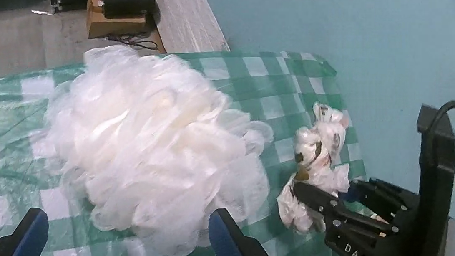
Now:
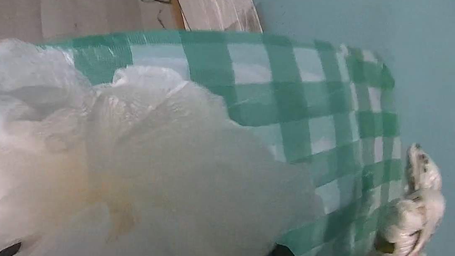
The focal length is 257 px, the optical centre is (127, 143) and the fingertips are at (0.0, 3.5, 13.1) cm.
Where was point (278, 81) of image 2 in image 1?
[234, 77]
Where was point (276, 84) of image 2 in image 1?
[233, 79]
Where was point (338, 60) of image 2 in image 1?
[278, 61]
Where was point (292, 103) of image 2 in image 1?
[246, 89]
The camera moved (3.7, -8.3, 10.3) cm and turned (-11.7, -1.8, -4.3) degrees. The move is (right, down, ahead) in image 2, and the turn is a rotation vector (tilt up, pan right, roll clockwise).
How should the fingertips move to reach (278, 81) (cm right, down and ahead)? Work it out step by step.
Same point in image 1: (234, 77)
Lens distortion: large, but it mostly cancels out here
With the camera's turn undone = (234, 77) rotated by (11.7, 1.8, 4.3) degrees = (259, 25)
Disparity in y = 25 - 81 = -56 px
Pixels from centre = 25 - 143 = -118 px
Depth = (focal length × move down - pixels from centre × move ahead) / disparity = (257 × (-8.3) - (-118) × 10.3) / (-56) = (-2133.1 - (-1215.4)) / (-56) = -917.7 / (-56) = 16.4 cm
Right of the camera ≈ 11.3 cm
Down from the camera ≈ -4.7 cm
From the fingertips = (right, down, depth) - fingertips = (11.3, -4.7, 16.4) - (0.0, 3.5, 13.1) = (11.3, -8.2, 3.3) cm
Would closing now pinch that exact spot? no
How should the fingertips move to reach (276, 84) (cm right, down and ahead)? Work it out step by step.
Same point in image 1: (233, 79)
Lens distortion: large, but it mostly cancels out here
With the camera's turn undone = (233, 79) rotated by (11.7, 1.8, 4.3) degrees = (258, 28)
Disparity in y = 28 - 84 = -56 px
Pixels from centre = 28 - 143 = -115 px
Depth = (focal length × move down - pixels from centre × move ahead) / disparity = (257 × (-8.3) - (-115) × 10.3) / (-56) = (-2133.1 - (-1184.5)) / (-56) = -948.6 / (-56) = 16.9 cm
Right of the camera ≈ 11.4 cm
Down from the camera ≈ -4.5 cm
From the fingertips = (right, down, depth) - fingertips = (11.4, -4.5, 16.9) - (0.0, 3.5, 13.1) = (11.4, -8.0, 3.8) cm
Would closing now pinch that exact spot? no
